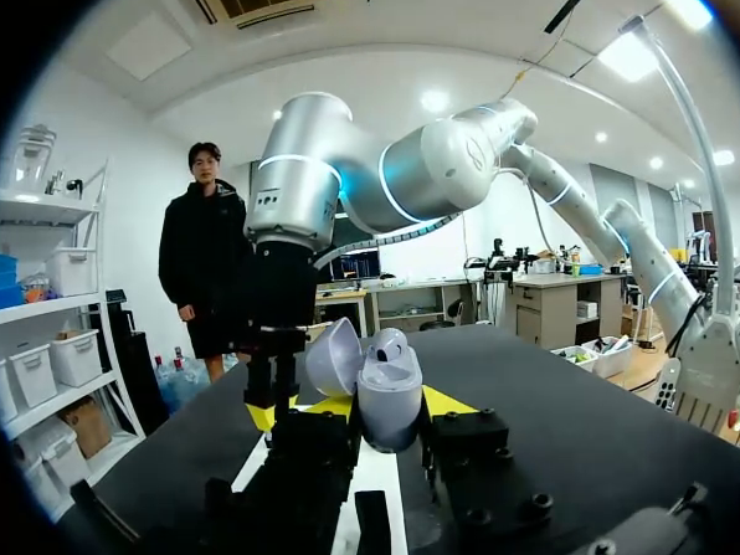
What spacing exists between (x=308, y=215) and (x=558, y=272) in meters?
2.82

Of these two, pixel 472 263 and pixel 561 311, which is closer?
pixel 561 311

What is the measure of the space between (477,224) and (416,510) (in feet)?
10.31

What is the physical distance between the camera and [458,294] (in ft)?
8.74

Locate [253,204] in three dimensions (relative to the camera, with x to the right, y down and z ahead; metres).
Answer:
(-0.116, -0.073, 0.236)

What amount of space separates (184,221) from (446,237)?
2.66 m

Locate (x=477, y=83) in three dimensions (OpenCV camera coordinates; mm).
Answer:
(882, -1698, 1661)

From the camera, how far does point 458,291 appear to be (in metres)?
2.66

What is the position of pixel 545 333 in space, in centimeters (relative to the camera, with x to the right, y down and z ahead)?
(121.9, 38.1, 149.6)

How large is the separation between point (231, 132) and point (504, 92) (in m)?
2.68

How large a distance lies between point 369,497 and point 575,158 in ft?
14.54

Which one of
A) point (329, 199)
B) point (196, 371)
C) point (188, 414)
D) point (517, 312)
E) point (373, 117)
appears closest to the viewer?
point (329, 199)

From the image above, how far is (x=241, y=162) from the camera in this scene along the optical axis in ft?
9.48

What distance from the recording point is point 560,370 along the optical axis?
12.78 inches

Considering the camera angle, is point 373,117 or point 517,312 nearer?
point 517,312

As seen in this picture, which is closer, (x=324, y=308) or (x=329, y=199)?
(x=329, y=199)

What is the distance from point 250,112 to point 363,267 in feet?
6.53

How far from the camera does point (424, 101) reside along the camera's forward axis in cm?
203.0

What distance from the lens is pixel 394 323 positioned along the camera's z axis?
266.6 centimetres

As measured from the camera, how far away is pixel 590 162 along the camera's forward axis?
2.67m

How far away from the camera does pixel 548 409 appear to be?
0.24m

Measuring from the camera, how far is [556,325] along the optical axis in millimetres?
1487

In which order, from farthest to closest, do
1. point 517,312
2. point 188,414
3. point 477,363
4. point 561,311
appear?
1. point 517,312
2. point 561,311
3. point 477,363
4. point 188,414
